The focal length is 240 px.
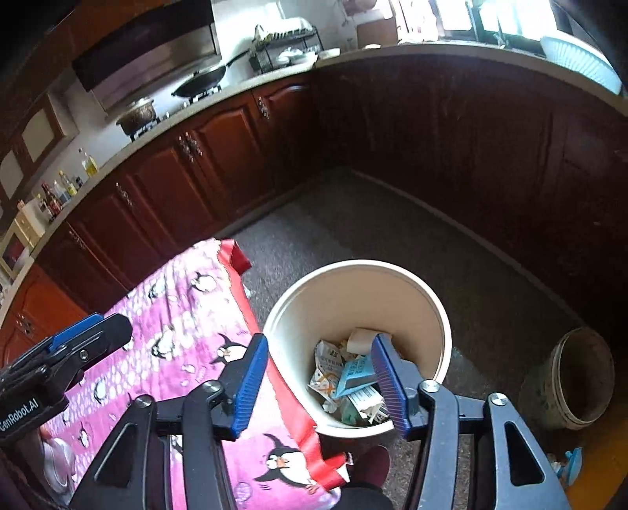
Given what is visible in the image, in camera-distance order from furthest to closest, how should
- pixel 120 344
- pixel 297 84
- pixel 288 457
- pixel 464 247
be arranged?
pixel 297 84, pixel 464 247, pixel 288 457, pixel 120 344

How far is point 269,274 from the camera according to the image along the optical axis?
1110 millimetres

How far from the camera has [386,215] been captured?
45.08 inches

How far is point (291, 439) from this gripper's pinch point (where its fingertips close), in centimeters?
9.6

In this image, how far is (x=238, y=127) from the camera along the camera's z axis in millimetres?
1029

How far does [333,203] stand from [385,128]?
52.7 cm

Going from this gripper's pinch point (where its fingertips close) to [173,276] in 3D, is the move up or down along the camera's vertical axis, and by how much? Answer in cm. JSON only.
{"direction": "up", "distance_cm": 4.0}

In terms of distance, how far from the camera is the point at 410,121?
789 millimetres

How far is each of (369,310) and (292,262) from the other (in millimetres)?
705

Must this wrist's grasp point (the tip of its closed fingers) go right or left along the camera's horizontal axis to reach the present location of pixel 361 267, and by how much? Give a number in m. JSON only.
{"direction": "right", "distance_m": 0.073}

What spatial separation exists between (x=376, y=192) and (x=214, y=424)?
139.3cm

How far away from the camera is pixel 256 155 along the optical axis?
1176 millimetres

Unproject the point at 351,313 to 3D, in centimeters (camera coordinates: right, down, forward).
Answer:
(7.1, 6.9, 47.7)

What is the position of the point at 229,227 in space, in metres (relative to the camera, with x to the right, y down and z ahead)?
(-0.513, -0.307, 1.359)

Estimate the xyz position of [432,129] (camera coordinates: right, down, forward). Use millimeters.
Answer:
(446, -573, 722)

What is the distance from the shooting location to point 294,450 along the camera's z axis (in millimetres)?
147

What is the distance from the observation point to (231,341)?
0.26 m

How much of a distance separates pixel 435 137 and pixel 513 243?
1.649 feet

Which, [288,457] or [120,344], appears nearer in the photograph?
[120,344]

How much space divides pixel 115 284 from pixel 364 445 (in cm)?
153.2

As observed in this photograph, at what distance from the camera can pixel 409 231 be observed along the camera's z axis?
1033 mm

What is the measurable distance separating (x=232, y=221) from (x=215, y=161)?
0.39 m

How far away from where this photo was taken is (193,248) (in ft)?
1.38

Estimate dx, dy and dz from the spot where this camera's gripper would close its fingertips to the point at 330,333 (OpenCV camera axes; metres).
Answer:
(0.030, 0.079, 0.375)

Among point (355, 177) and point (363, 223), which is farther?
point (355, 177)

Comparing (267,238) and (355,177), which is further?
(355,177)

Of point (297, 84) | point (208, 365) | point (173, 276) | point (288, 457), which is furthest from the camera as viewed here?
point (297, 84)
